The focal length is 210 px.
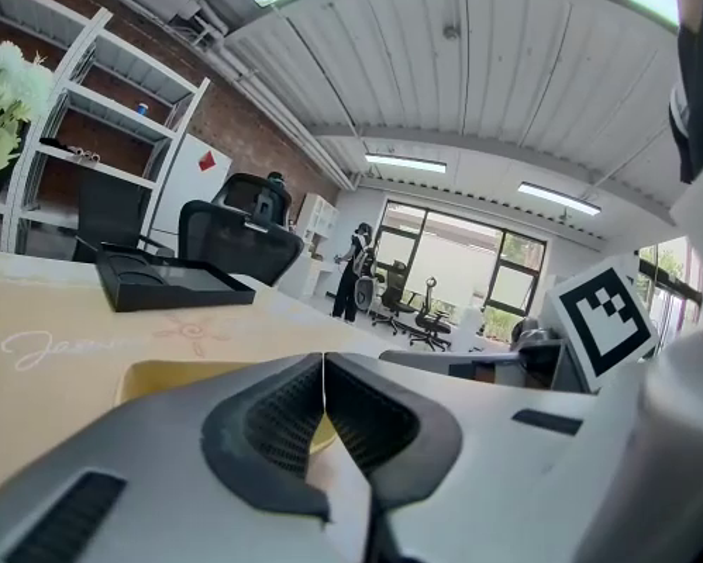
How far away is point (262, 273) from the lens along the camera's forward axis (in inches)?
34.06

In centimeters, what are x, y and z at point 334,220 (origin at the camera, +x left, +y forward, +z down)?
(35.1, 443.9, -132.0)

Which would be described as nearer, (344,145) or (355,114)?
(355,114)

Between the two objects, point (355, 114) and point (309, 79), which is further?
point (355, 114)

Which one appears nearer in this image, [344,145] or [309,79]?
[309,79]

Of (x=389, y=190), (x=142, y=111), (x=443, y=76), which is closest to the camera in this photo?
(x=142, y=111)

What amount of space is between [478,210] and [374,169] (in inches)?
85.86

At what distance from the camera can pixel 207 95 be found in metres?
1.449

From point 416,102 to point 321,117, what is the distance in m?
1.477

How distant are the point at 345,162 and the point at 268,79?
7.602ft

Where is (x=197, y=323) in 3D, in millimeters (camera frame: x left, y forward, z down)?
(247, 296, 76)

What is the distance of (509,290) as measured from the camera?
3.741 metres

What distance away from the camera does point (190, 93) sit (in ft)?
3.238

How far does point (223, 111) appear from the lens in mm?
1710

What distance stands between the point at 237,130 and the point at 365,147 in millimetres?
2083

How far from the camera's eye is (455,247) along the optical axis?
400.7cm

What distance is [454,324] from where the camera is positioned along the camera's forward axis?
3.966 metres

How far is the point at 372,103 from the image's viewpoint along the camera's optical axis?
2.067m

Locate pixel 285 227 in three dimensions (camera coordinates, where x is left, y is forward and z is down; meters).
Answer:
(0.289, 0.878, -0.236)

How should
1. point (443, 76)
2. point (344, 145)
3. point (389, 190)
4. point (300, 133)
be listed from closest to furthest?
1. point (443, 76)
2. point (300, 133)
3. point (344, 145)
4. point (389, 190)

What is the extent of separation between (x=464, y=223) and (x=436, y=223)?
1.829ft

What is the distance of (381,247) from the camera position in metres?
4.463

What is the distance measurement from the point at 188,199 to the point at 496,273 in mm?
4851
